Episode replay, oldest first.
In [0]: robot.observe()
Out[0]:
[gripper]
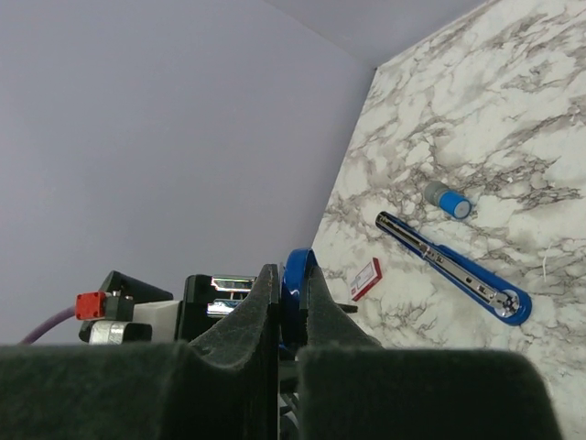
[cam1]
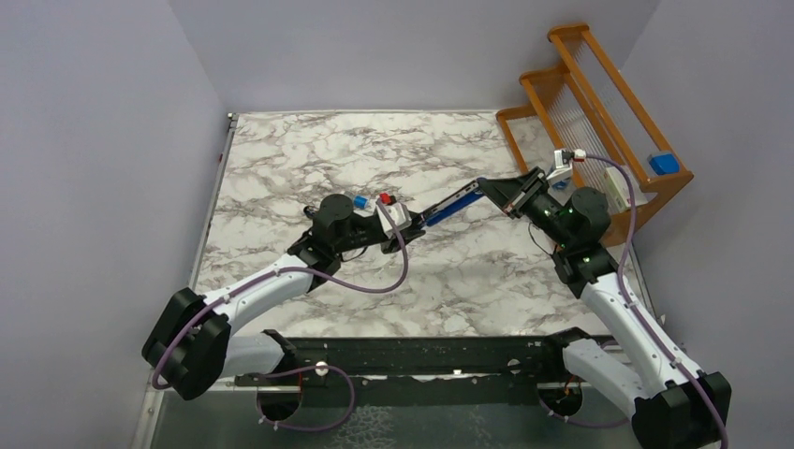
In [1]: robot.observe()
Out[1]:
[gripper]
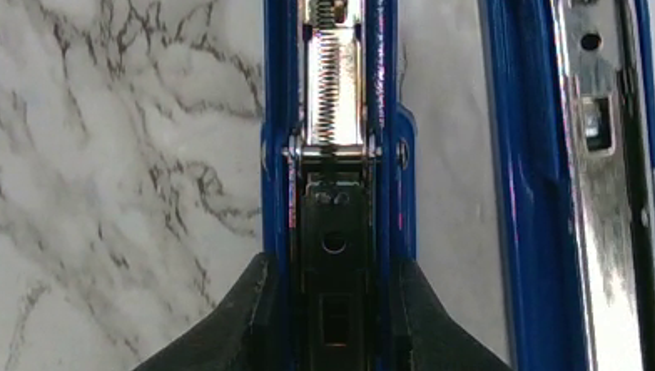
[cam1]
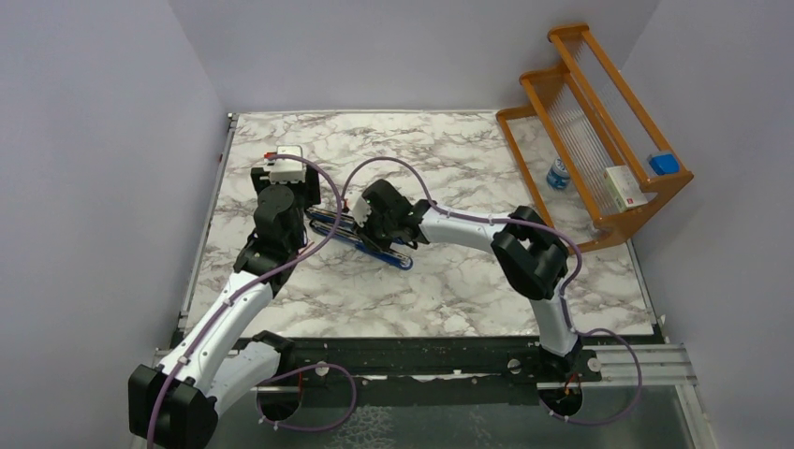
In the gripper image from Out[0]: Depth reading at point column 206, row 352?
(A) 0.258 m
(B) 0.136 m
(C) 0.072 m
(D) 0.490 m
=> C
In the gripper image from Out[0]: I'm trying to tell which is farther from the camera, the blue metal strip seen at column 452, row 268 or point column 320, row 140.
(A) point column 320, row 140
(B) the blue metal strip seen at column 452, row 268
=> A
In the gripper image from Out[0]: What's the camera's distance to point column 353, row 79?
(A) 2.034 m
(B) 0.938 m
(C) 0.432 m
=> B
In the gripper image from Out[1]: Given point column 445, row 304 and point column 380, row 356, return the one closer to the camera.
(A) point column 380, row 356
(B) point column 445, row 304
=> A
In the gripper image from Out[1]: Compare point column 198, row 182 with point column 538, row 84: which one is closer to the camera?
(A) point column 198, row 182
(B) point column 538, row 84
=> B
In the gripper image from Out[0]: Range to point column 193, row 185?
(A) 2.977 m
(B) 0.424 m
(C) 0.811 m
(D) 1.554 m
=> C
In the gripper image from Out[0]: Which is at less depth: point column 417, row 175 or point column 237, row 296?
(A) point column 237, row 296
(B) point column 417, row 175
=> A
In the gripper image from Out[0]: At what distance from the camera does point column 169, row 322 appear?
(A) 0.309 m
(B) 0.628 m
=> A
